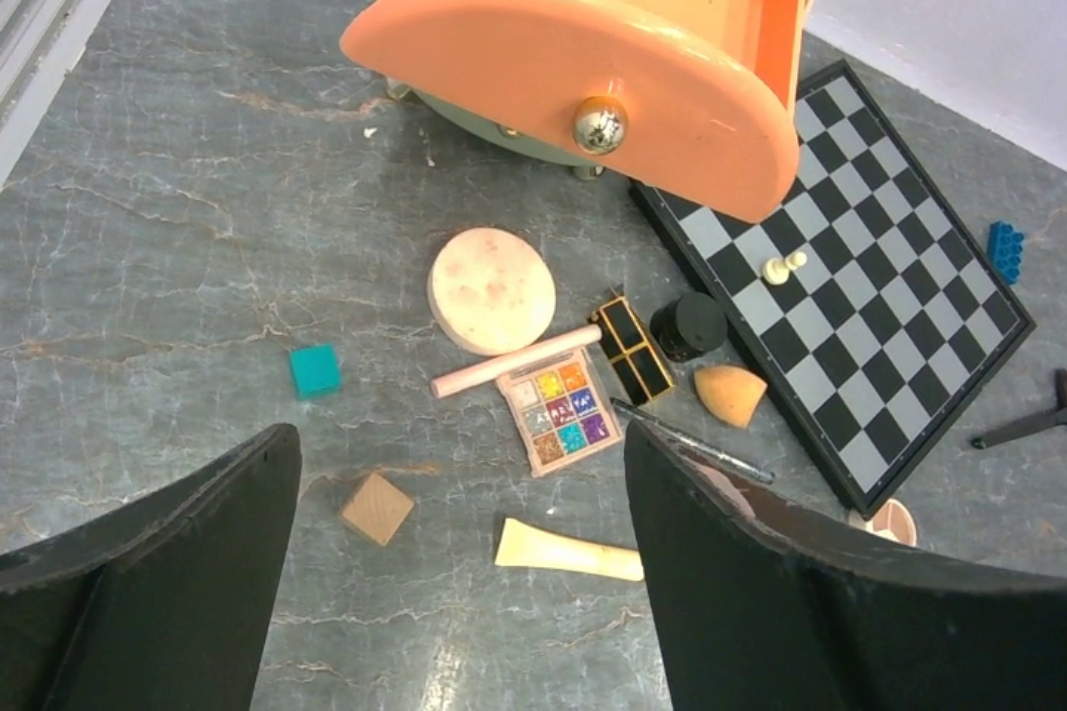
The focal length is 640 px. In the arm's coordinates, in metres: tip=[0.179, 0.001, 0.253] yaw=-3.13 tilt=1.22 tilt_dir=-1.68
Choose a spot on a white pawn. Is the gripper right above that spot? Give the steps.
White pawn: pixel (778, 267)
Spot straight below the gripper: (336, 513)
Error right in the image ≈ 0.328 m
Error up in the image ≈ 0.192 m
Image right, in the arm's axes = (cos(yaw), sin(yaw)) = (cos(-3.13), sin(-3.13)) = (-1.000, -0.012)
Image up, in the arm's axes = (-sin(yaw), cos(yaw)) = (0.012, -1.000)
Move = error right × image right + error up × image up = 0.328 × (-1.000, -0.012) + 0.192 × (0.012, -1.000) = (-0.326, -0.196) m
New position = tip + move = (0.179, 0.001) + (-0.326, -0.196) = (-0.147, -0.195) m
Distance to move = √((-0.326)² + (-0.196)²) = 0.380 m
Lined up (within 0.02 m)? 0.380 ≥ 0.02, so no
